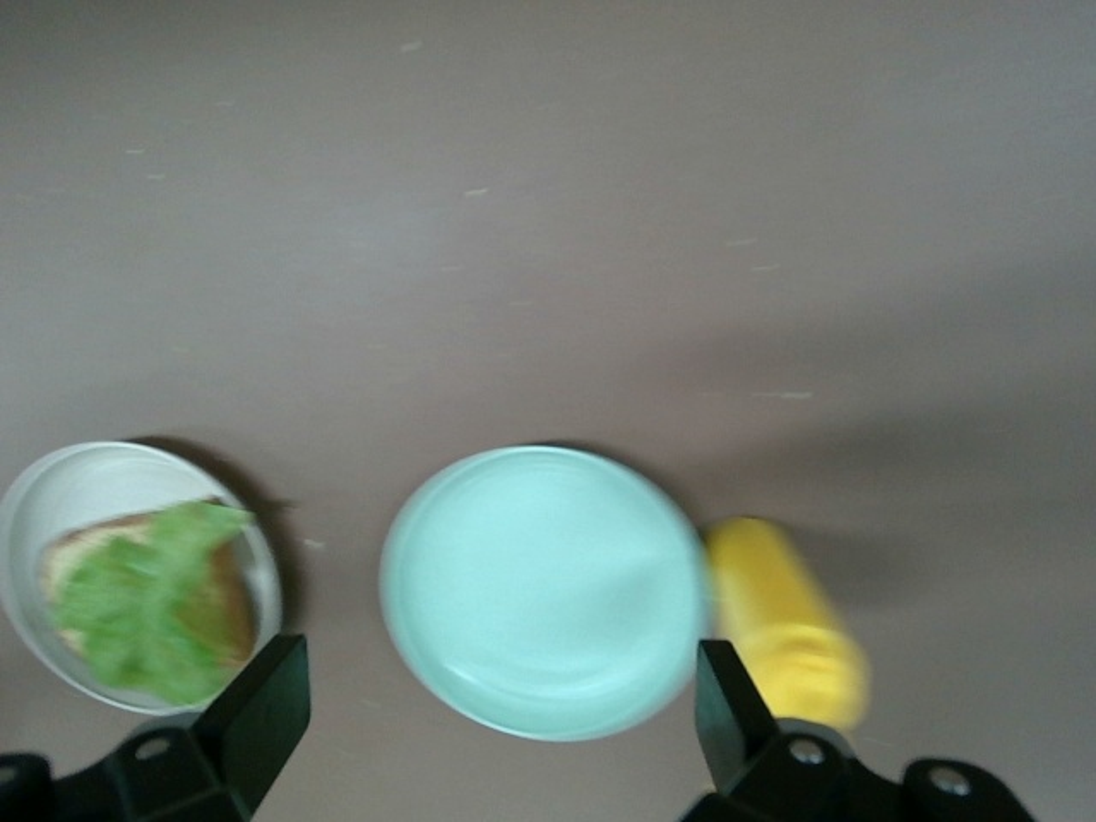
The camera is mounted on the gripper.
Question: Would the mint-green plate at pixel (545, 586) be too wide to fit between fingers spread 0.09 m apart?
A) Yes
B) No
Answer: A)

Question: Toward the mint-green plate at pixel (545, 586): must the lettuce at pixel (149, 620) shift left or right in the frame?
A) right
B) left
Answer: A)

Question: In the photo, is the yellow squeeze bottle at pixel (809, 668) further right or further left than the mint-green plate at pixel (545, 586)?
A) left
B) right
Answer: B)

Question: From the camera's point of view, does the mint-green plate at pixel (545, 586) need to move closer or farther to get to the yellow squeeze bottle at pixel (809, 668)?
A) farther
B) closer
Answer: B)

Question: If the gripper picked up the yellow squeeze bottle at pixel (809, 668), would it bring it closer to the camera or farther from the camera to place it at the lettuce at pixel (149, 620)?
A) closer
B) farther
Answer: B)

